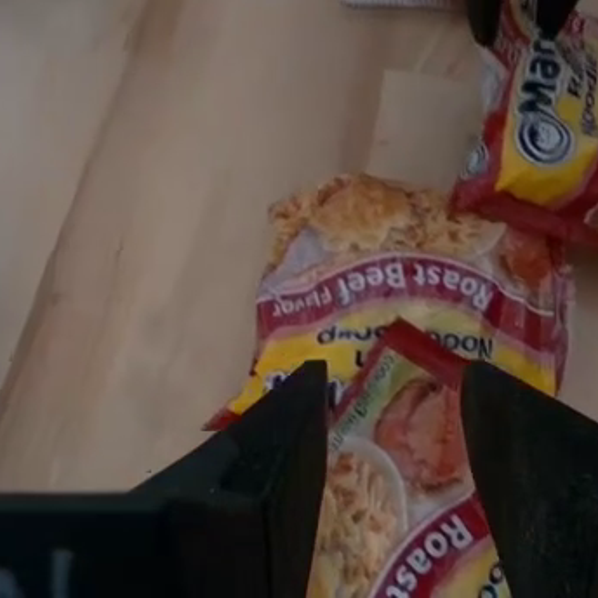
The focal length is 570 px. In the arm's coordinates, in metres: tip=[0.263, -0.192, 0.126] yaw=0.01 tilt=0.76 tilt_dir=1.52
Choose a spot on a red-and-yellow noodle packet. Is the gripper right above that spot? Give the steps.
Red-and-yellow noodle packet: at (388, 492)
Going straight down, the gripper lands at: (367, 451)
Offset right in the picture ≈ 0.007 m
Offset up in the picture ≈ -0.013 m
Picture right, in the arm's axes = (cos(yaw), sin(yaw)) = (cos(0.01), sin(0.01)) = (1.000, 0.010)
Picture up, in the arm's axes = (-sin(yaw), cos(yaw)) = (-0.010, 1.000)
Move = offset right * picture right + offset up * picture up = 0.007 * (1.000, 0.010) + (-0.013) * (-0.010, 1.000) = (0.007, -0.013) m
Goal = tip + move = (0.263, -0.192) + (0.007, -0.013) = (0.270, -0.205) m
Distance to move = sqrt(0.007^2 + (-0.013)^2) = 0.015 m
Lined up (within 0.02 m)? 0.015 < 0.02, so yes
